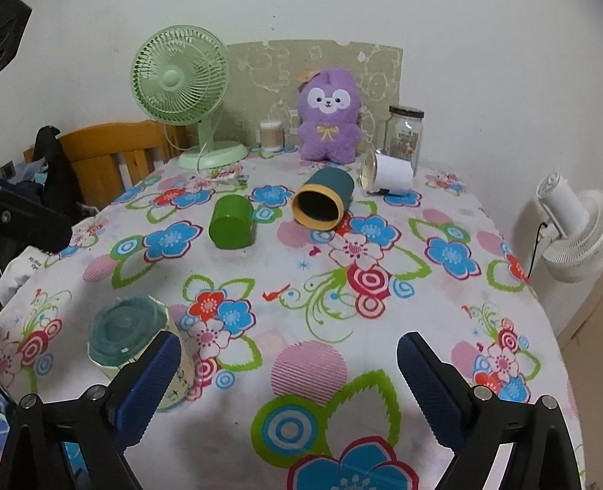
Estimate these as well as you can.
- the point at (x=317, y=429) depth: 15.5 cm.
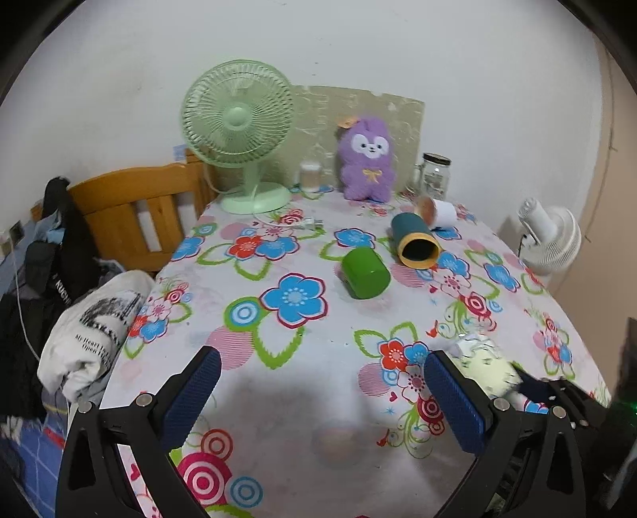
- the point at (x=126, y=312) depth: 39.0 cm.
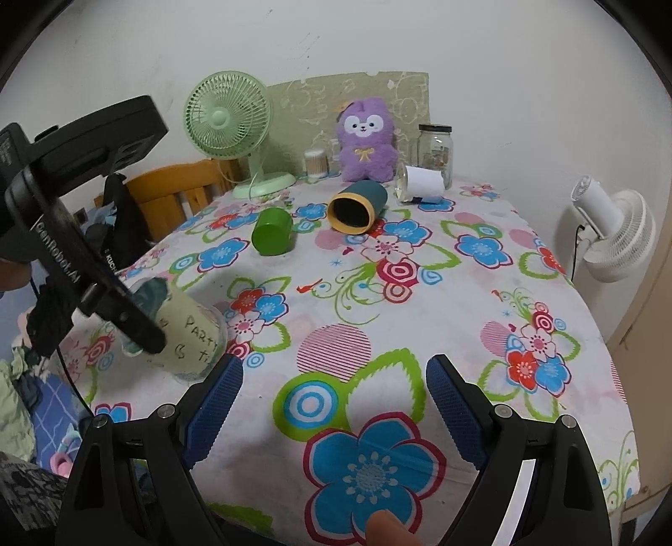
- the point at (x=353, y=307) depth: 23.9 cm.
